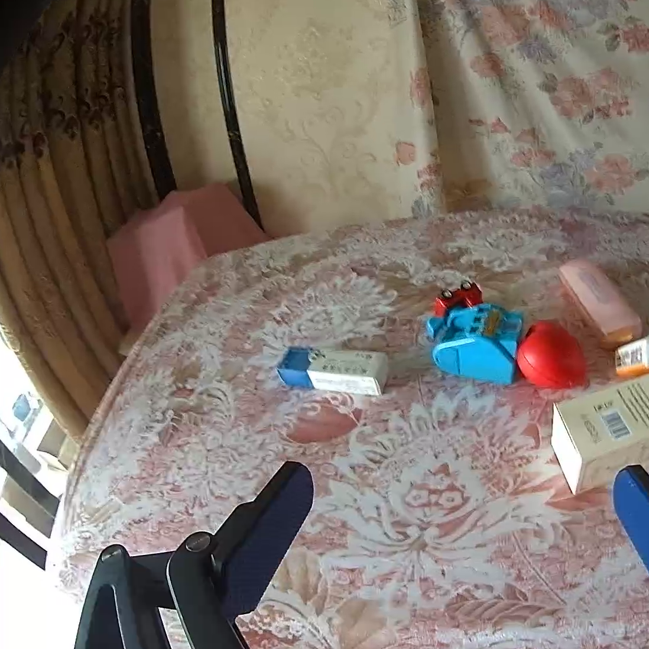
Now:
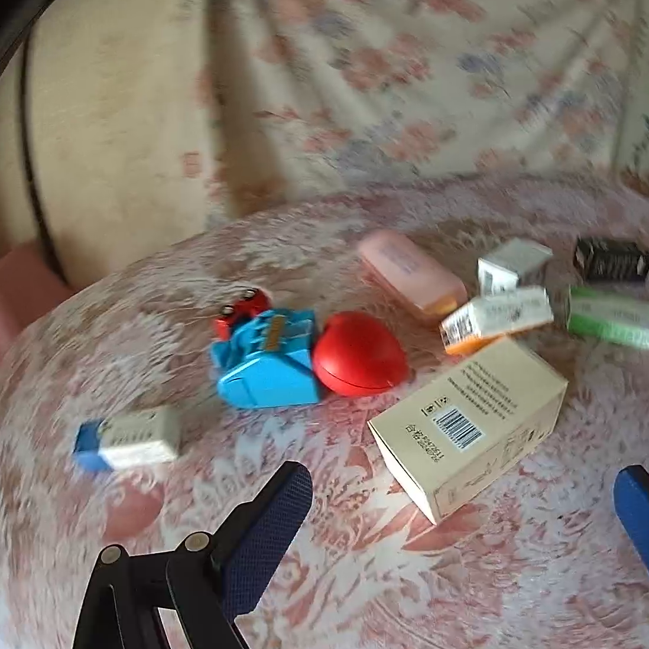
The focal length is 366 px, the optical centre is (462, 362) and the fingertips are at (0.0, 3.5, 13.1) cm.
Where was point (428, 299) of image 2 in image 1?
[611, 327]
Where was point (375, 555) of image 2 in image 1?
[523, 502]
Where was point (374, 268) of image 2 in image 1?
[571, 289]
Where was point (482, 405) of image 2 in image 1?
[635, 414]
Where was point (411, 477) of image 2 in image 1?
[575, 449]
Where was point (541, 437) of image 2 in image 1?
out of view
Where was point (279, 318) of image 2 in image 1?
[495, 312]
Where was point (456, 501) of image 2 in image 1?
[595, 479]
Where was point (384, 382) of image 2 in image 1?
[567, 381]
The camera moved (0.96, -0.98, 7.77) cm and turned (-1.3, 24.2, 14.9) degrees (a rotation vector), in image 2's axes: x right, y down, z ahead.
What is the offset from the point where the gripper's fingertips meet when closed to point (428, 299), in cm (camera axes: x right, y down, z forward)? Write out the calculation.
Same point in image 1: (611, 327)
Lens distortion: small
With the camera's turn undone = (611, 327) rotated by (1.3, -24.2, -14.9) degrees = (437, 306)
Disparity in x = 437 - 428 = 9 px, too small to triangulate
Depth by eye ~ 28.5 cm
Right of the camera = (x - centre x) * depth / focal length = (428 - 462) * 28.5 / 366 = -2.6 cm
Down from the camera = (y - centre y) * depth / focal length = (299 - 362) * 28.5 / 366 = -4.9 cm
Offset = (right, down, depth) - fingertips = (-2.6, -4.9, 28.5) - (0.0, 3.5, 13.1) = (-2.6, -8.4, 15.4) cm
Between the fingers? no
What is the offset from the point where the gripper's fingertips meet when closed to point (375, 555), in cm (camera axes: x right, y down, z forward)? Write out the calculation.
Same point in image 1: (523, 502)
Lens distortion: too large to triangulate
Depth by eye ~ 17.3 cm
Right of the camera ~ -4.7 cm
Down from the camera ~ 10.3 cm
Offset = (right, down, depth) - fingertips = (-4.7, 10.3, 17.3) - (0.0, 3.5, 13.1) = (-4.7, 6.8, 4.2) cm
Between the fingers? no
